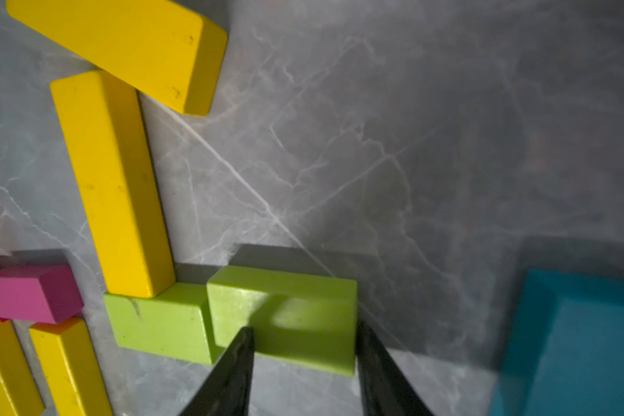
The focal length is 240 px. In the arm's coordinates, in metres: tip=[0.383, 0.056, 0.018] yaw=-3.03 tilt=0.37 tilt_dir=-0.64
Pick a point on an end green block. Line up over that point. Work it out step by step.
End green block: at (279, 302)
Going straight down, the gripper lands at: (297, 340)
Gap right in the picture ≈ -0.005 m
Gap up in the picture ≈ 0.019 m
Picture right, in the arm's axes = (cos(yaw), sin(yaw)) = (cos(-3.03), sin(-3.03)) = (-0.994, -0.111)
Picture up, in the arm's axes = (-sin(yaw), cos(yaw)) = (0.111, -0.994)
Move = gap right × picture right + gap up × picture up = -0.005 × (-0.994, -0.111) + 0.019 × (0.111, -0.994) = (0.007, -0.018) m
New position = tip + move = (0.383, 0.056) + (0.007, -0.018) = (0.390, 0.038) m
Length of the move = √(0.007² + (-0.018)²) = 0.019 m
Lined up to begin with (within 0.02 m)? 0.019 < 0.02, so yes
